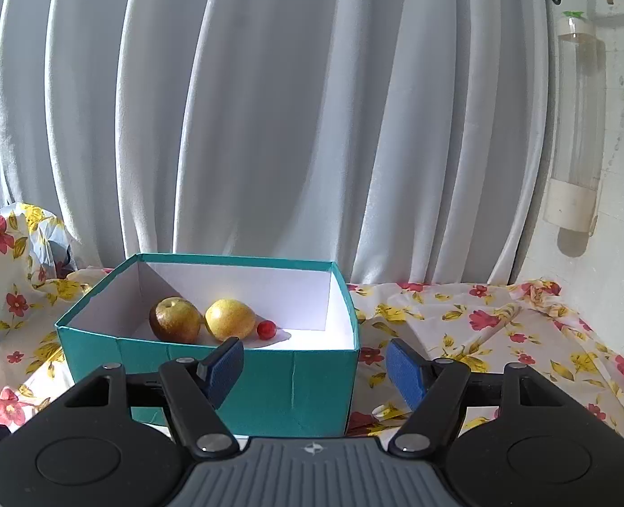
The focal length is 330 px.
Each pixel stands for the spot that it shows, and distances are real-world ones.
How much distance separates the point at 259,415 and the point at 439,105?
55.7 centimetres

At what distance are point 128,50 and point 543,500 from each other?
2.085ft

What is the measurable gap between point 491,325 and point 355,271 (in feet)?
0.931

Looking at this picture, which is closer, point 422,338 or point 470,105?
point 422,338

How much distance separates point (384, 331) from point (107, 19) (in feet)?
2.444

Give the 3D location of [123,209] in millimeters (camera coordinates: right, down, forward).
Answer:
(-339, -82, 537)

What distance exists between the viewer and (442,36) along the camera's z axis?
0.481 meters

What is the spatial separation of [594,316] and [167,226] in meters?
0.814

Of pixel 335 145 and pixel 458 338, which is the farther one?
pixel 335 145

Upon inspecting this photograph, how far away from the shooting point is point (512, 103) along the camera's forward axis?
1.832ft

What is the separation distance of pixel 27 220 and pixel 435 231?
788mm

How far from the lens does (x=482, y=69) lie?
0.502 m

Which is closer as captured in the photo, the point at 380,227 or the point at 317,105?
the point at 317,105

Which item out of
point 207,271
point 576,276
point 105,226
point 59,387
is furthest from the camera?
point 105,226

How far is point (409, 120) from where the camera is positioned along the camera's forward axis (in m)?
0.544

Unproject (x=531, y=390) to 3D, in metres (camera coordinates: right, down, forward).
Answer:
(0.060, 0.037, 0.072)

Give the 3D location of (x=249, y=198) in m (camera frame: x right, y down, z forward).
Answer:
(-0.110, -0.099, 0.586)

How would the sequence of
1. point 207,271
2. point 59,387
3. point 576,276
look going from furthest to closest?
point 576,276 → point 207,271 → point 59,387

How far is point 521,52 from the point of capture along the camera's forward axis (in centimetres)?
51.7

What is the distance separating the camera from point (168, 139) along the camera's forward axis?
52.9cm

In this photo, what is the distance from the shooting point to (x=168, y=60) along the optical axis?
1.537ft

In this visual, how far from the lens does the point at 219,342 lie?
429 millimetres

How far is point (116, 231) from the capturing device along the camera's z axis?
596 millimetres
